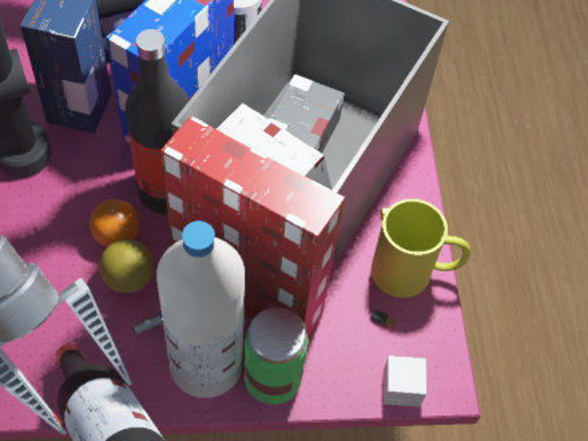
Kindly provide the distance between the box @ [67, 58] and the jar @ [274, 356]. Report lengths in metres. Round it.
~0.5 m

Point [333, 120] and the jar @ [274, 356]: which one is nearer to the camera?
The jar @ [274, 356]

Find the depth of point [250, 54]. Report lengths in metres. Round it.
~1.2 m

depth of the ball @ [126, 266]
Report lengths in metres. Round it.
~1.1 m

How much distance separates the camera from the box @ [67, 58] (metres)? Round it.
~1.2 m

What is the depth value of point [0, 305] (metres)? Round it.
~0.9 m

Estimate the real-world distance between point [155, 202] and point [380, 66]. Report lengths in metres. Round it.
~0.3 m

